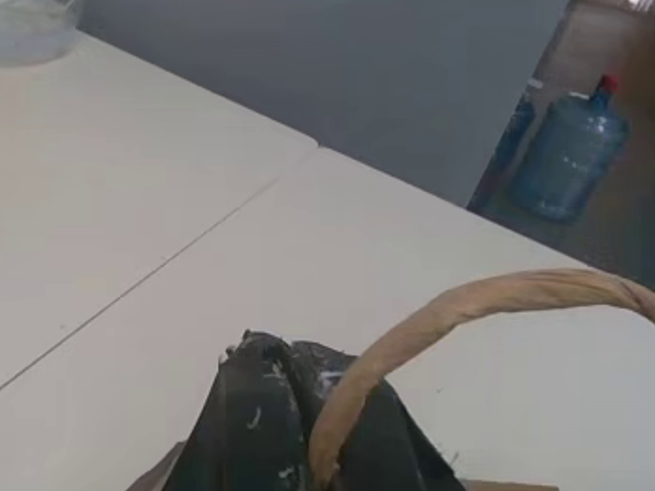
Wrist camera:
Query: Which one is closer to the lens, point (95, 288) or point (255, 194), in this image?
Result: Point (95, 288).
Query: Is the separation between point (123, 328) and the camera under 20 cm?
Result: no
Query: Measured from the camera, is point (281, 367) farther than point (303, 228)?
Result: no
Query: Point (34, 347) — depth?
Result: Close to 36.6 cm.
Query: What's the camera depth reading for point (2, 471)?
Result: 29.9 cm from the camera.
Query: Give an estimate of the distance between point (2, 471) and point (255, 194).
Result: I'd say 31.2 cm.
